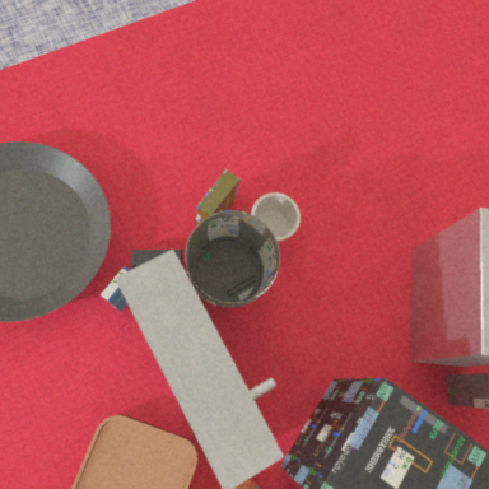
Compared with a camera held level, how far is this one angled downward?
75°
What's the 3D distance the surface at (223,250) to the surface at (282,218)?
7.4 cm
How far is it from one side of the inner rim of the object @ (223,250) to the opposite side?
8.5 cm
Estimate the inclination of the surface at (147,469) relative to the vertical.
90°
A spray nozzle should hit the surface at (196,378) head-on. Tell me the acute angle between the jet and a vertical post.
0°
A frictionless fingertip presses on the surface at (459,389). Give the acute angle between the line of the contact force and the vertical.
90°
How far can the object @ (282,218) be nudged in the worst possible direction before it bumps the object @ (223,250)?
0.9 cm
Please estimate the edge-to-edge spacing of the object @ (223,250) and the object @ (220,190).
0.7 cm
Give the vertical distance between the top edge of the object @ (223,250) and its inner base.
9.2 cm
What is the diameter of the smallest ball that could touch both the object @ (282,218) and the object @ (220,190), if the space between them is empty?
2.3 cm
